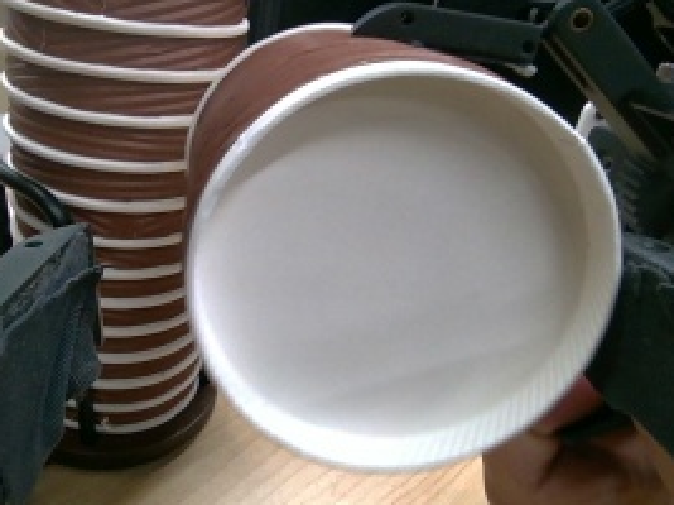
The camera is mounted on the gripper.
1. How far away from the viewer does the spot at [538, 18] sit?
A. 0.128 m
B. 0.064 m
A.
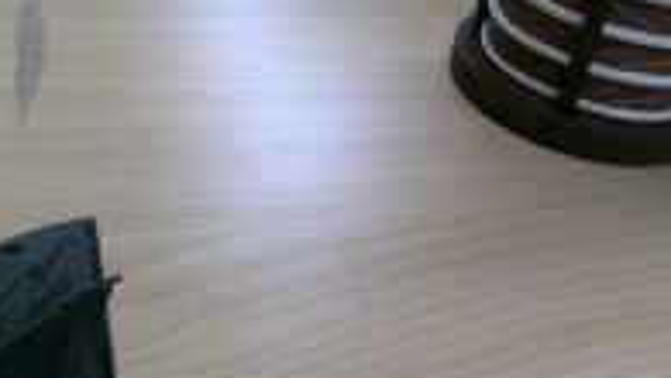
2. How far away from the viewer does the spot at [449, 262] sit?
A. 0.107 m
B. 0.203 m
B.
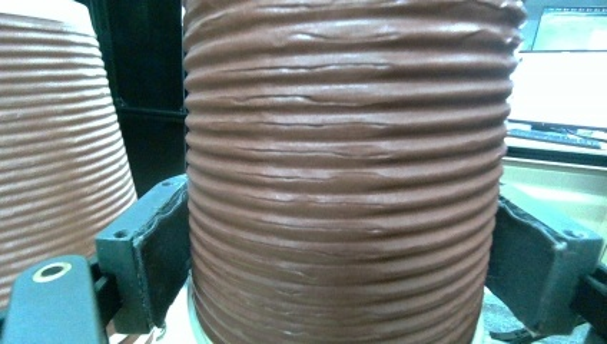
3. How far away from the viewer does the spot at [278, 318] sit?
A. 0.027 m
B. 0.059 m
B.
